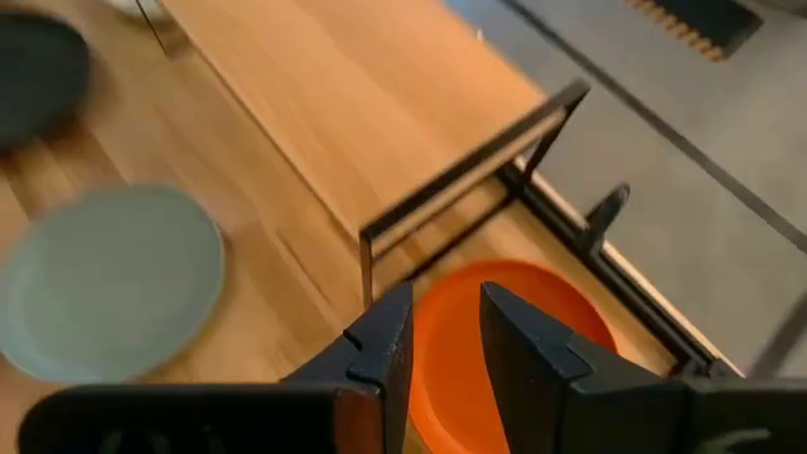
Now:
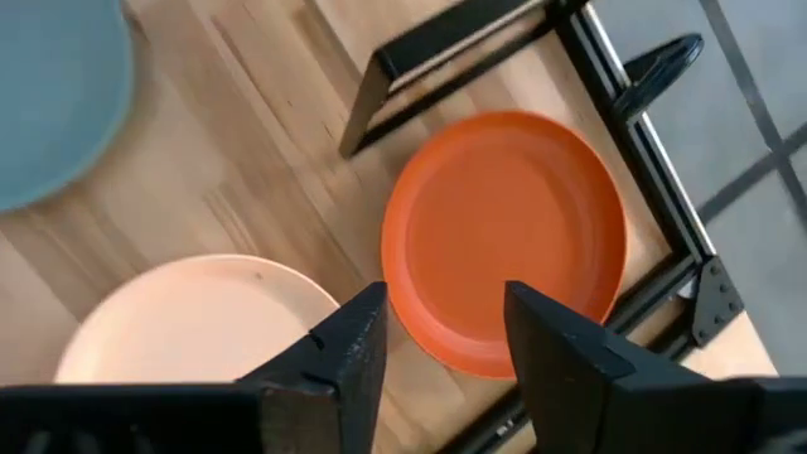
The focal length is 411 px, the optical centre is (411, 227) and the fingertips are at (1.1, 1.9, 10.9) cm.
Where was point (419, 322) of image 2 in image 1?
[438, 441]
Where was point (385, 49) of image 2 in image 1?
[366, 225]
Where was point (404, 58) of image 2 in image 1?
[379, 223]
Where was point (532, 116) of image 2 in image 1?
[509, 261]
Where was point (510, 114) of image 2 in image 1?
[491, 262]
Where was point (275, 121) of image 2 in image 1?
[317, 294]
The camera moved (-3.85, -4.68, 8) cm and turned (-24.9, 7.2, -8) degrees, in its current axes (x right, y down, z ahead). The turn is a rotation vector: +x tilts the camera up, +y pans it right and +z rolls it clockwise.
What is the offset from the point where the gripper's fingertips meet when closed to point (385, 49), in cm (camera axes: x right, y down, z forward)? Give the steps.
Match in image 1: (366, 225)
Lens distortion: small
Corrected for the turn = (366, 225) rotated by (24.9, -7.2, 8) degrees = (319, 20)
Parallax in x = 319 − 385 = -66 px
Pixels from centre = 319 − 411 = -92 px
Depth = (focal length × move right − pixels from centre × move ahead) / parallax = (411 × (-3.85) − (-92) × 8) / (-66) = (-1582.35 − (-736)) / (-66) = -846.35 / (-66) = 12.8 cm
Right of the camera = (x − centre x) × depth / focal length = (385 − 411) × 12.8 / 411 = -0.8 cm
Down from the camera = (y − centre y) × depth / focal length = (49 − 227) × 12.8 / 411 = -5.5 cm
From the fingertips = (right, down, depth) − fingertips = (-0.8, -5.5, 12.8) − (1.1, 1.9, 10.9) = (-1.9, -7.4, 1.9) cm
If I closed now, would that point be between the fingertips? no
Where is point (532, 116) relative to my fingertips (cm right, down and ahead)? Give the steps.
Match in image 1: (509, 261)
Lens distortion: small
Corrected for the turn = (509, 261) rotated by (24.9, -7.2, 8) degrees = (466, 88)
Parallax in x = 466 − 532 = -66 px
Pixels from centre = 466 − 411 = 55 px
Depth = (focal length × move right − pixels from centre × move ahead) / parallax = (411 × (-3.85) − 55 × 8) / (-66) = (-1582.35 − 440) / (-66) = -2022.35 / (-66) = 30.6 cm
Right of the camera = (x − centre x) × depth / focal length = (532 − 411) × 30.6 / 411 = 9.0 cm
Down from the camera = (y − centre y) × depth / focal length = (116 − 227) × 30.6 / 411 = -8.3 cm
From the fingertips = (right, down, depth) − fingertips = (9.0, -8.3, 30.6) − (1.1, 1.9, 10.9) = (7.9, -10.2, 19.7) cm
If I closed now, would that point be between the fingertips? no
